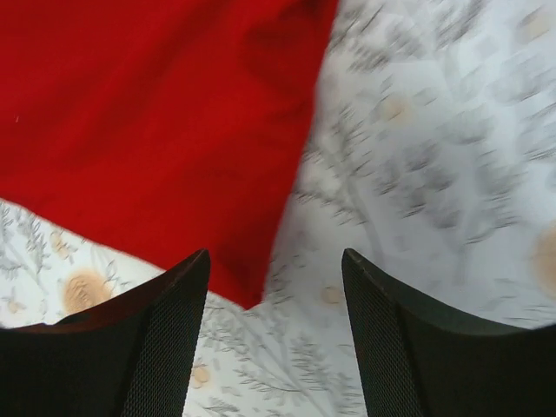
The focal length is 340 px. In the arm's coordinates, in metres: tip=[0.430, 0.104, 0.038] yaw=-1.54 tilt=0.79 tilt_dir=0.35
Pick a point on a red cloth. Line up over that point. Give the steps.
Red cloth: at (155, 116)
Where the gripper would land: (288, 245)
Error right in the picture ≈ -0.072 m
Error up in the picture ≈ 0.065 m
Picture right, in the arm's axes = (cos(yaw), sin(yaw)) = (cos(-1.54), sin(-1.54)) = (0.031, -1.000)
Picture up, in the arm's axes = (-sin(yaw), cos(yaw)) = (1.000, 0.031)
Move = error right × picture right + error up × picture up = -0.072 × (0.031, -1.000) + 0.065 × (1.000, 0.031) = (0.063, 0.074) m
Target = tip + move = (0.430, 0.104) + (0.063, 0.074) = (0.493, 0.178) m
Length of the move = √(0.063² + 0.074²) = 0.097 m
Lined up before moving (within 0.02 m)? 0.097 ≥ 0.02, so no
